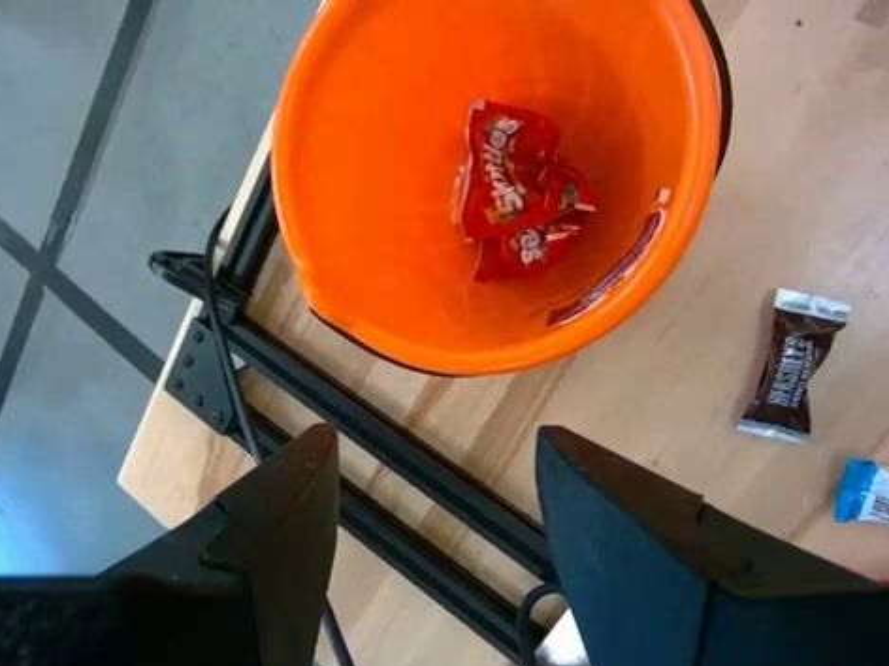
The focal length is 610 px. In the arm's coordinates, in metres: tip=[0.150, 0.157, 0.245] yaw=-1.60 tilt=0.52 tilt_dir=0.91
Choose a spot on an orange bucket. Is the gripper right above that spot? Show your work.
Orange bucket: pixel (379, 189)
Going straight down, the gripper lands at: (594, 357)
Error right in the image ≈ -0.094 m
Error up in the image ≈ 0.086 m
Image right, in the arm's axes = (cos(yaw), sin(yaw)) = (cos(-1.60), sin(-1.60)) = (-0.029, -1.000)
Image up, in the arm's axes = (-sin(yaw), cos(yaw)) = (1.000, -0.029)
Move = error right × image right + error up × image up = -0.094 × (-0.029, -1.000) + 0.086 × (1.000, -0.029) = (0.089, 0.092) m
New position = tip + move = (0.150, 0.157) + (0.089, 0.092) = (0.239, 0.249) m
Distance to move = √(0.089² + 0.092²) = 0.128 m
Lined up (within 0.02 m)? 0.128 ≥ 0.02, so no
